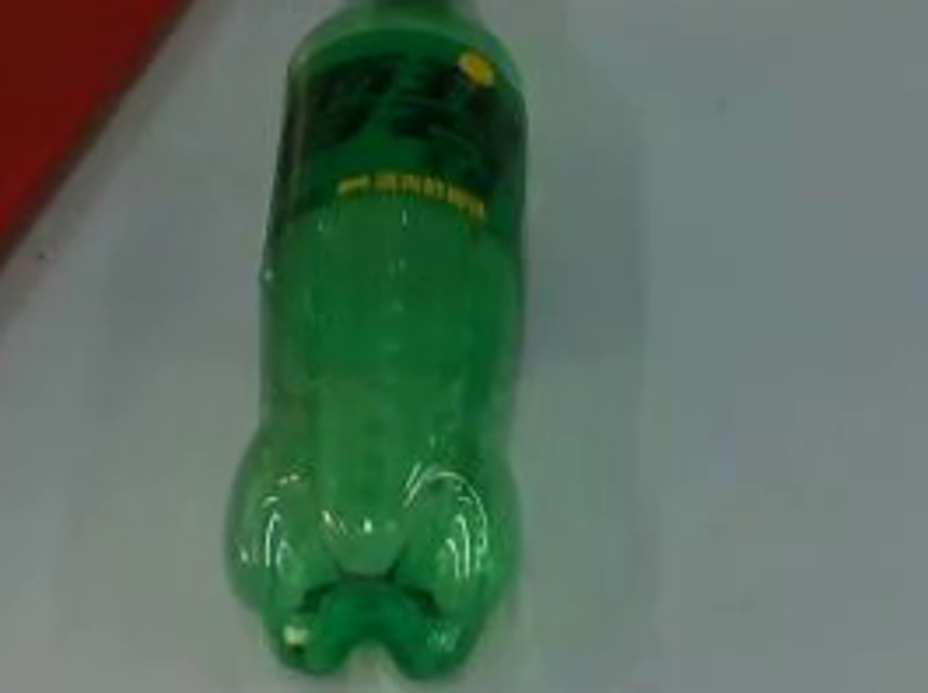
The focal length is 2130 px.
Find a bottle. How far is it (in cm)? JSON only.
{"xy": [376, 516], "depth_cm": 44.0}
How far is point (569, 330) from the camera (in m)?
0.534
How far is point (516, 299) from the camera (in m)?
0.501
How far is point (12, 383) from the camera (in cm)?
52.9
